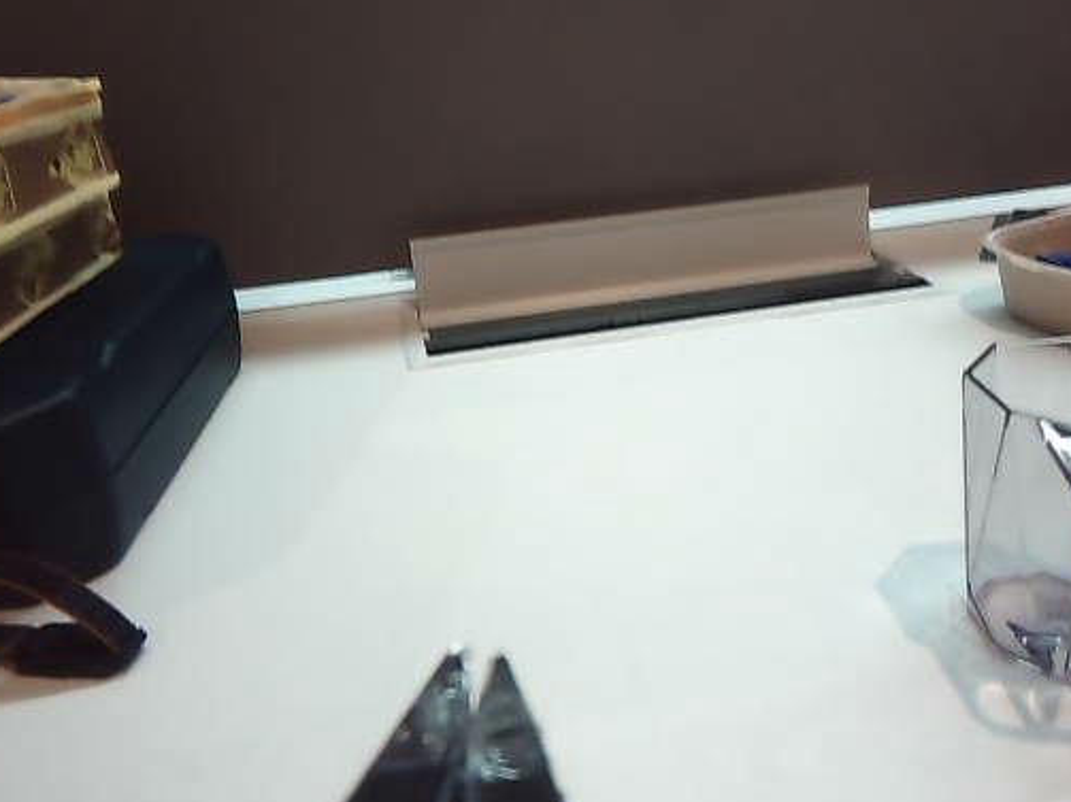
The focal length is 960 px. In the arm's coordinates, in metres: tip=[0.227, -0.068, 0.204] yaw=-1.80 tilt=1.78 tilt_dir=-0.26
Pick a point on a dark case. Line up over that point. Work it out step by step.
Dark case: pixel (71, 413)
Going straight down, the gripper lands: below the image
Offset right in the image ≈ -0.211 m
Offset up in the image ≈ 0.301 m
Image right, in the arm's axes = (cos(yaw), sin(yaw)) = (cos(-1.80), sin(-1.80)) = (-0.227, -0.974)
Image up, in the arm's axes = (-sin(yaw), cos(yaw)) = (0.974, -0.227)
Move = offset right × image right + offset up × image up = -0.211 × (-0.227, -0.974) + 0.301 × (0.974, -0.227) = (0.341, 0.137) m
New position = tip + move = (0.227, -0.068) + (0.341, 0.137) = (0.568, 0.069) m
Distance to move = √(0.341² + 0.137²) = 0.367 m
Already lined up (within 0.02 m)? 0.367 ≥ 0.02, so no
